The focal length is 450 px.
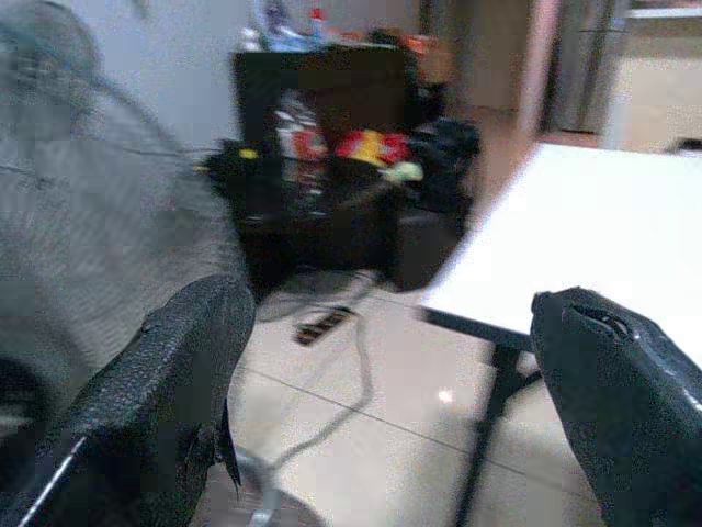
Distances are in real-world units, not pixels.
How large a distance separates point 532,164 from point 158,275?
2.151 ft

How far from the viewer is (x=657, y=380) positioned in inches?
2.50

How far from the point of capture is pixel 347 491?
0.891 meters

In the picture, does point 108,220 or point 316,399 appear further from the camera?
point 316,399

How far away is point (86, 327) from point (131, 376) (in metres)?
0.257

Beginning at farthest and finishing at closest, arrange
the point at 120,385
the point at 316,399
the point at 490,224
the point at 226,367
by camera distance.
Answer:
the point at 316,399, the point at 490,224, the point at 226,367, the point at 120,385

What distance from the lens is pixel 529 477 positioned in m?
0.911

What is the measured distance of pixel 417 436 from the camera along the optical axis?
1.002 meters

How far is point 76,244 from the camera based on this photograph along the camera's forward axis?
275 mm

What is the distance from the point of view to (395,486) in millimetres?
900

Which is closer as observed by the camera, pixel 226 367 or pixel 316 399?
pixel 226 367

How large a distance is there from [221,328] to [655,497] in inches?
2.87

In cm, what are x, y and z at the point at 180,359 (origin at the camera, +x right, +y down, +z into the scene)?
(-2.6, 1.4, 6.7)

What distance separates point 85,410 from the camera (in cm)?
5.7

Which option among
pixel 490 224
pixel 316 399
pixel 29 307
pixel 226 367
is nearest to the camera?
pixel 226 367

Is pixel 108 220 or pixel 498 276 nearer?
pixel 108 220

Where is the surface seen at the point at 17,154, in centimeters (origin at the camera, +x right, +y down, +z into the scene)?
(-18.6, -6.1, 24.5)

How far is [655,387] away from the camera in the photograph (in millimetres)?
63

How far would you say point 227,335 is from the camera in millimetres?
86

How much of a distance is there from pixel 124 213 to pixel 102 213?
14mm

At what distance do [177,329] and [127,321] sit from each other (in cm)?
26.7

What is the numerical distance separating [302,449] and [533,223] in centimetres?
71.4

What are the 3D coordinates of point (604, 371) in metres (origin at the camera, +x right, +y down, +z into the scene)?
(0.041, 0.018, 0.073)
